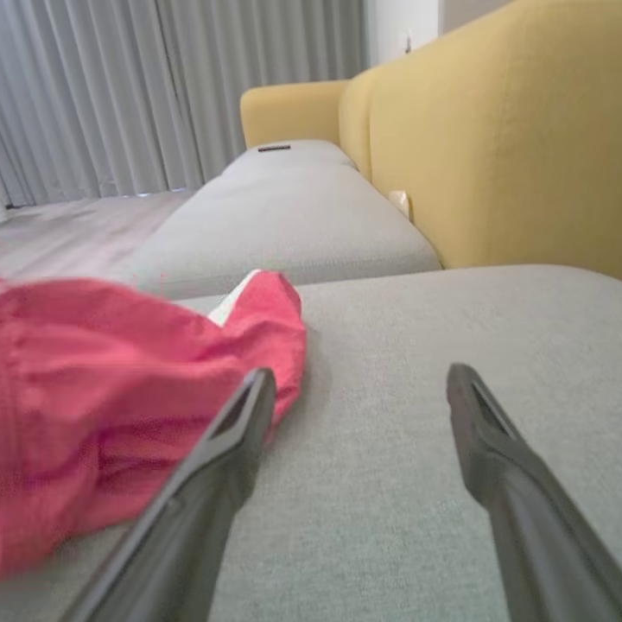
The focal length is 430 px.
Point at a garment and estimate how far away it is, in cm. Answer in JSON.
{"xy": [60, 407], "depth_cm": 19.0}
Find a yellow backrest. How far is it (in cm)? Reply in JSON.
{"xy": [526, 130], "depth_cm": 55.1}
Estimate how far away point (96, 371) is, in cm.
20.3
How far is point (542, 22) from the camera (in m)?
0.513
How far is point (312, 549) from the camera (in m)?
0.198
